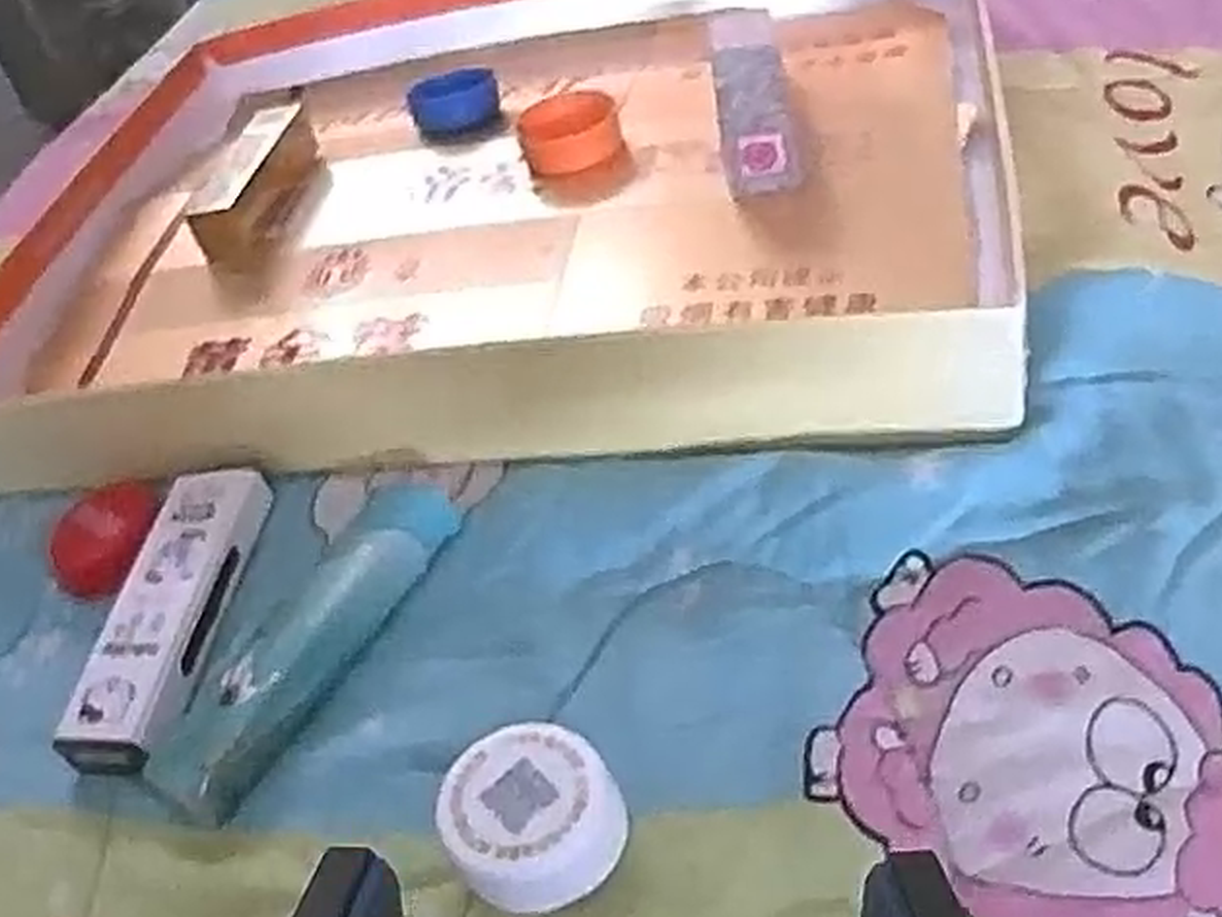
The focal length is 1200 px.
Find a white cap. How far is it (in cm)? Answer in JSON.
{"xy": [533, 816], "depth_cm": 18.7}
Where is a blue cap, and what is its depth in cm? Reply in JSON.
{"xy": [455, 98], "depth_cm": 35.9}
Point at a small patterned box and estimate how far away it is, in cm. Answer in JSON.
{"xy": [752, 123], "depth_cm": 29.4}
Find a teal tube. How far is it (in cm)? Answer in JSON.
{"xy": [305, 671], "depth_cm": 22.5}
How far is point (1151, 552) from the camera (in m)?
0.21
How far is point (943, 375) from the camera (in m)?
0.22
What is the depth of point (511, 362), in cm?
23.8
